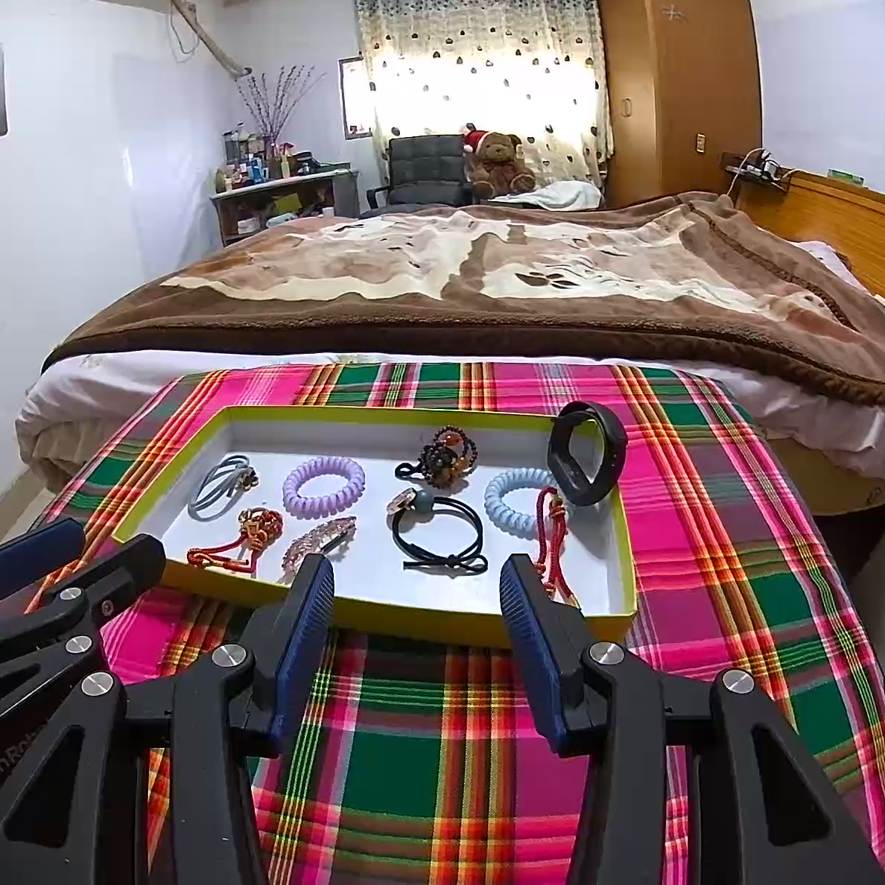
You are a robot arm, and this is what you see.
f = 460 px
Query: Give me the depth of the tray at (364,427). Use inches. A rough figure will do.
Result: The tray at (364,427) sits about 13 in away.
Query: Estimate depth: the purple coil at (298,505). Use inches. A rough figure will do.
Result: About 11 in from the camera.
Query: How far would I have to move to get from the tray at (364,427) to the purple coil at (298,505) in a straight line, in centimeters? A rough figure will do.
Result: 8 cm
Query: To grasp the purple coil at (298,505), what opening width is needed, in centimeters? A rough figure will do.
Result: Looks like 5 cm.
